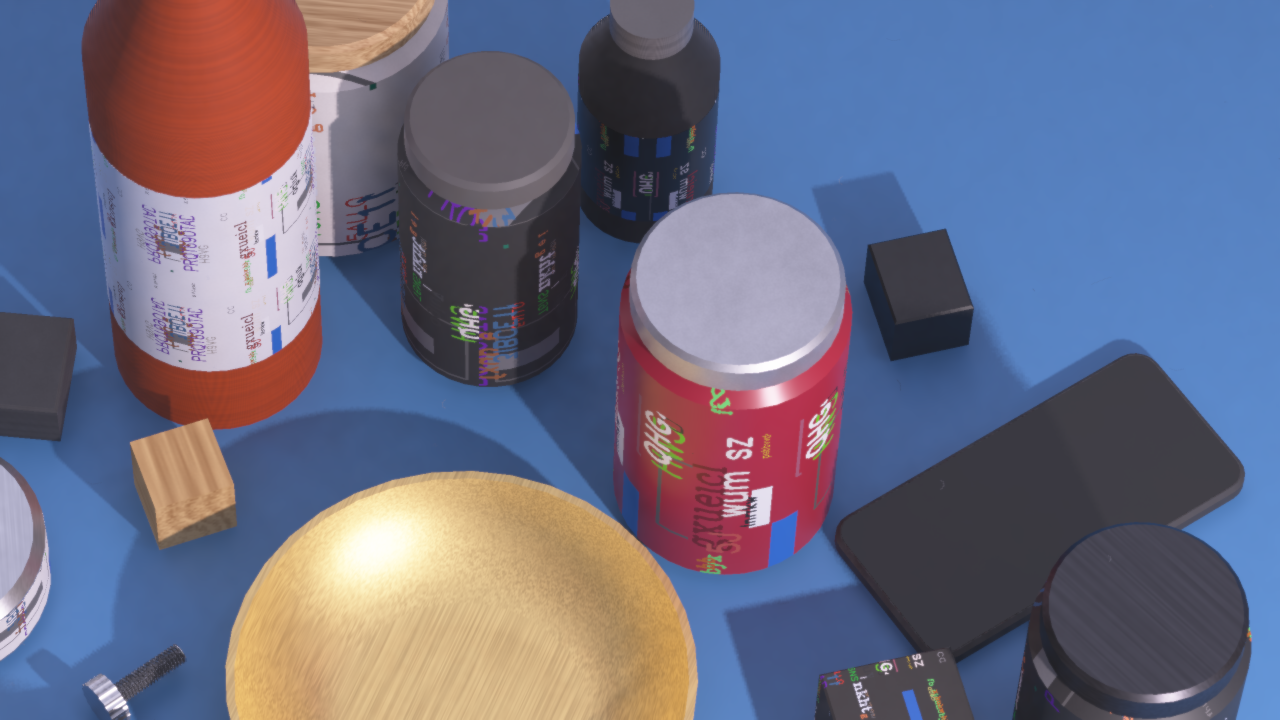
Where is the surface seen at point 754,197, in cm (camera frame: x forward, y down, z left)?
(182.2, -5.5, -3.9)

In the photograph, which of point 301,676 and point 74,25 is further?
point 74,25

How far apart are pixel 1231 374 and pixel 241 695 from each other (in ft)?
1.271

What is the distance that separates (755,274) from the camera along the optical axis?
180.6 cm

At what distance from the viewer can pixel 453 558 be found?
6.198 feet

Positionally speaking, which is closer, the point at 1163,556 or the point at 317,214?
the point at 1163,556

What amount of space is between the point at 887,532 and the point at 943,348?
0.279 feet

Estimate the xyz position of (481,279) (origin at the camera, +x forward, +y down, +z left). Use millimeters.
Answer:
(1874, -28, 56)

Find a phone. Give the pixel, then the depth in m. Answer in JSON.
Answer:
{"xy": [1033, 503], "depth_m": 1.911}

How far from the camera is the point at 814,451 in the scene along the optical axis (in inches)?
72.74

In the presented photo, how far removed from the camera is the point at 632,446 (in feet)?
6.095

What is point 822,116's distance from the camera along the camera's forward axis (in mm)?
2009

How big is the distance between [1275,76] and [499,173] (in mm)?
349

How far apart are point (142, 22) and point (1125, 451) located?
406mm

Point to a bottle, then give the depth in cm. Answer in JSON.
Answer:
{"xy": [646, 114], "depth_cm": 190.7}

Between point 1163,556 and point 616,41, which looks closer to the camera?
point 1163,556

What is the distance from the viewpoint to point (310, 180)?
184.6 centimetres

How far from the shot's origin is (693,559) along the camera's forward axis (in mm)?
1889

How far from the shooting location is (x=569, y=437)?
1.931m
